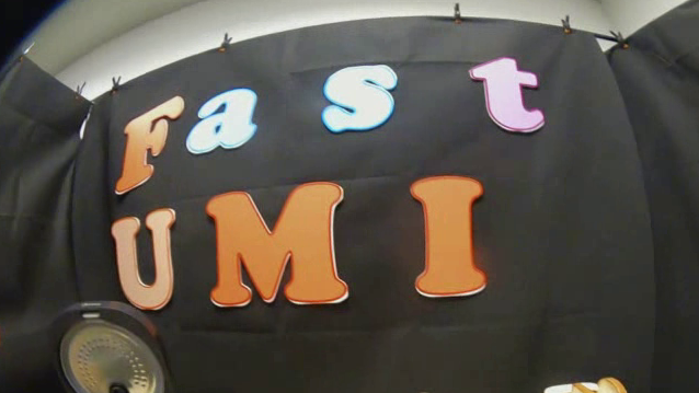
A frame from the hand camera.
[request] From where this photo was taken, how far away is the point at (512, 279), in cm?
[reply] Estimated at 70.2 centimetres.
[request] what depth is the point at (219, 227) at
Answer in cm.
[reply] Roughly 84.7 centimetres.
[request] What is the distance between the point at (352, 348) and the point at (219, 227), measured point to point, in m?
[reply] 0.470 metres
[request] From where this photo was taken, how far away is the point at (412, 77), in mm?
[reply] Its depth is about 885 millimetres.
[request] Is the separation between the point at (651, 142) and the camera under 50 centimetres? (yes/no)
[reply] no
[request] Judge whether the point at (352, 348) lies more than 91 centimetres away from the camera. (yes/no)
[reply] no
